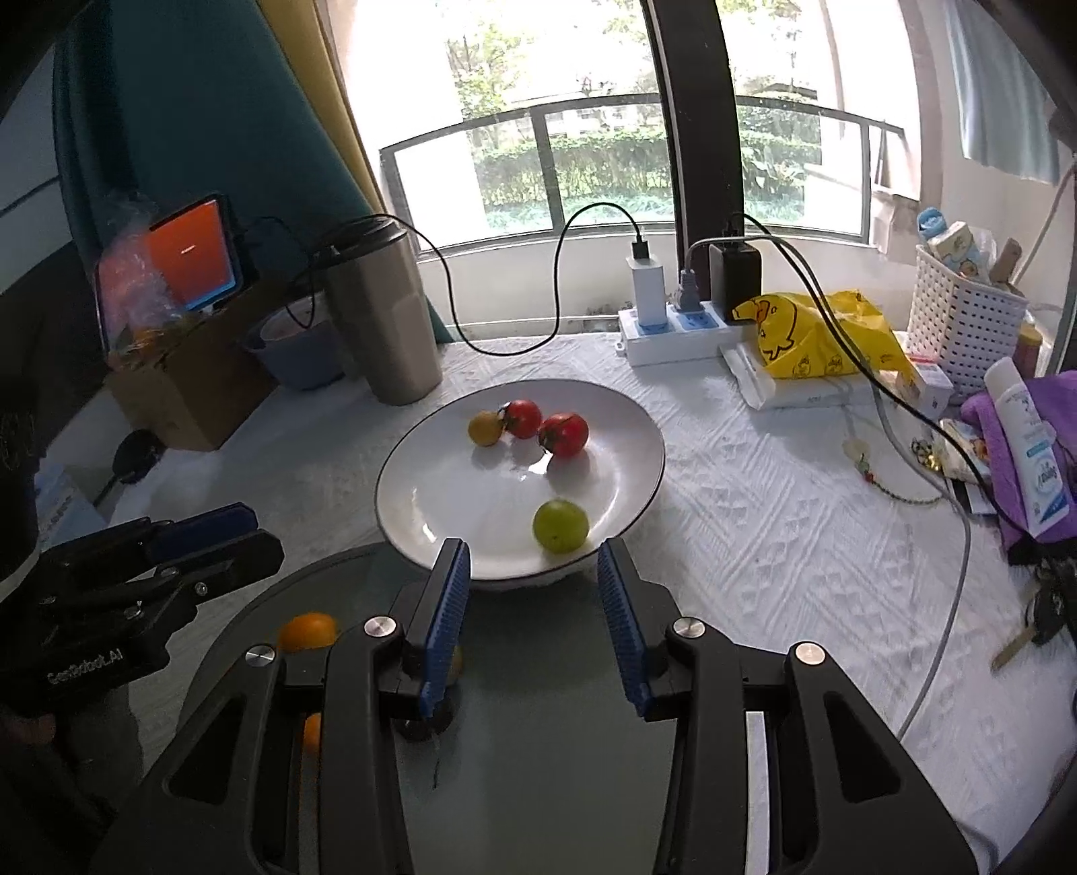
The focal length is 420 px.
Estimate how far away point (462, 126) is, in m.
1.468
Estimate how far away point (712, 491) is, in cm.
23.4
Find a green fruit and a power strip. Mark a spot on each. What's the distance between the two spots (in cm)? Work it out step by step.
Green fruit: pixel (561, 526), depth ≈ 20.1 cm
Power strip: pixel (674, 330), depth ≈ 34.2 cm
Difference across the image ≈ 17.8 cm
Depth difference = 34.2 - 20.1 = 14.1 cm
Straight-line distance = sqrt(difference across the image^2 + depth difference^2) = sqrt(17.8^2 + 14.1^2) = 22.7 cm
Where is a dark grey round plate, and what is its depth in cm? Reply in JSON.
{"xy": [539, 754], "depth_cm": 13.9}
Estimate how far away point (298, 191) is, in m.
0.390
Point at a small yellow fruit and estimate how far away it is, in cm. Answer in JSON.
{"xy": [485, 429], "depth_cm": 29.3}
